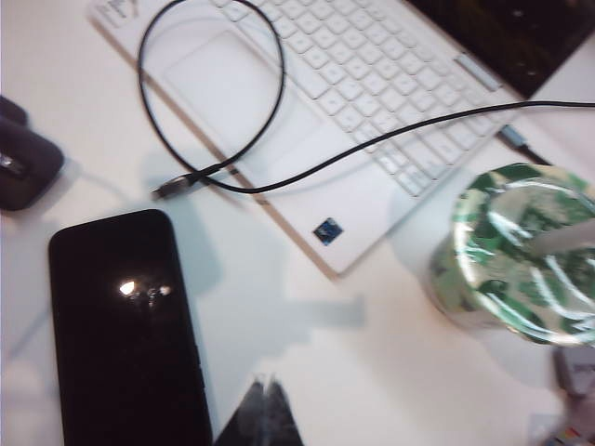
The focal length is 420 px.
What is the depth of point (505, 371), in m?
0.277
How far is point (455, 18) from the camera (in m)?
0.347
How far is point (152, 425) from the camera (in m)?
0.246
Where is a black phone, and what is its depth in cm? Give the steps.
Location: (131, 376)
Edge pixels: (56, 340), (190, 326)
Apparent size = √((190 − 56)² + (340 − 326)²) = 135 px
Real size ≈ 8.1 cm
Distance = focal length × real size ÷ apparent size = 420 × 8.1 ÷ 135 = 25.2 cm
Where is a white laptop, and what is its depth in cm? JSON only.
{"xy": [373, 69], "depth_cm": 34.2}
